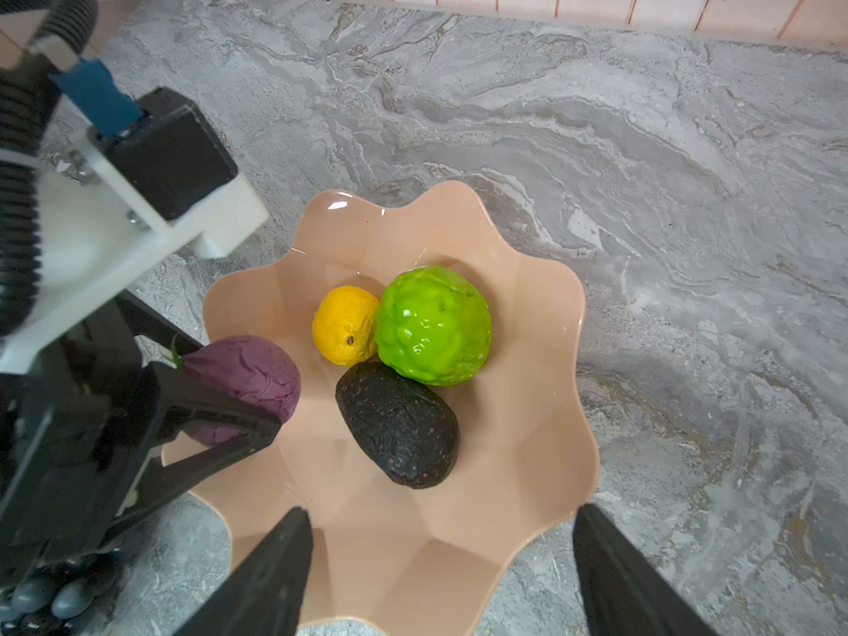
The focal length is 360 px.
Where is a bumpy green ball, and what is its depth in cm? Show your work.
Pixel: (433, 332)
Endpoints: (376, 326), (491, 326)
Size in the image = 491 - 376 = 115 px
Physical size ≈ 6.7 cm
Depth = focal length × physical size / size in the image = 360 × 6.7 / 115 = 21.0 cm
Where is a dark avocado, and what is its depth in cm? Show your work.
Pixel: (401, 421)
Endpoints: (348, 370), (449, 472)
Size in the image = √((449 - 348)² + (472 - 370)²) = 144 px
Physical size ≈ 8.5 cm
Depth = focal length × physical size / size in the image = 360 × 8.5 / 144 = 21.2 cm
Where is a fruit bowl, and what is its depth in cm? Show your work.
Pixel: (412, 551)
Endpoints: (233, 273), (537, 534)
Size in the image = √((537 - 233)² + (534 - 273)²) = 401 px
Physical size ≈ 23.9 cm
Depth = focal length × physical size / size in the image = 360 × 23.9 / 401 = 21.5 cm
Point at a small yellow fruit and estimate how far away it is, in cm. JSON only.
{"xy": [343, 321], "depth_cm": 22.6}
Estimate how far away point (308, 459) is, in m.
0.24
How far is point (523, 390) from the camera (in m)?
0.23
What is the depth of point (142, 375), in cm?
13.0
